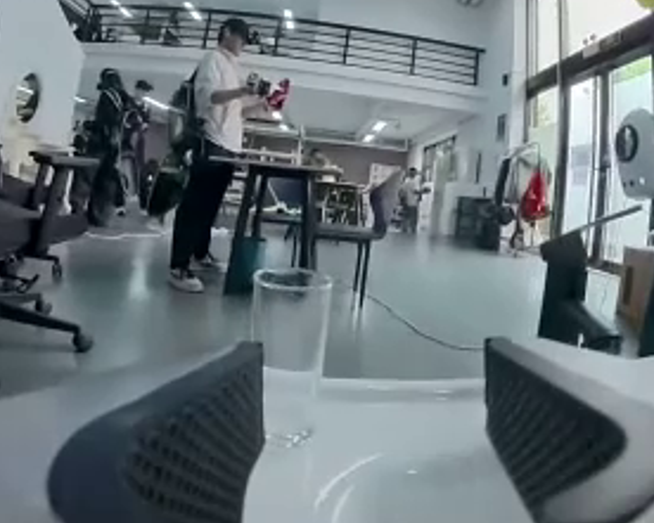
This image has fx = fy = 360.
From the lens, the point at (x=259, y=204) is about 2.290 meters away.
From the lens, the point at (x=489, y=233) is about 4.835 meters away.
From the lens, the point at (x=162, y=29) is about 5.415 meters away.
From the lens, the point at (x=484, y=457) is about 0.282 meters away.
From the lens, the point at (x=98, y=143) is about 3.127 meters away.
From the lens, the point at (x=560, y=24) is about 3.379 meters away.
